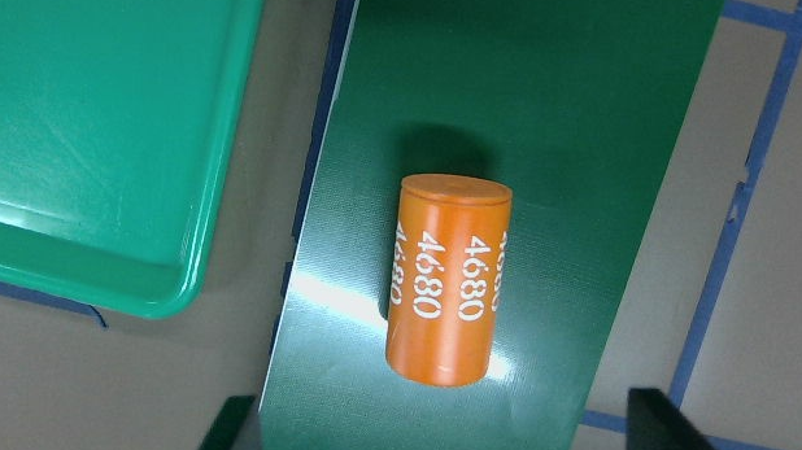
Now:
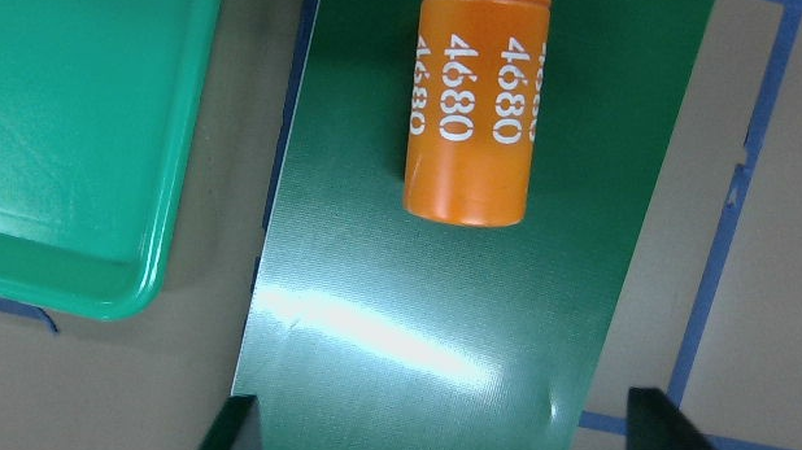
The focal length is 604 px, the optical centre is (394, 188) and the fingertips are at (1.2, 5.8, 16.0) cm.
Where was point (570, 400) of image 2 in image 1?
[567, 409]
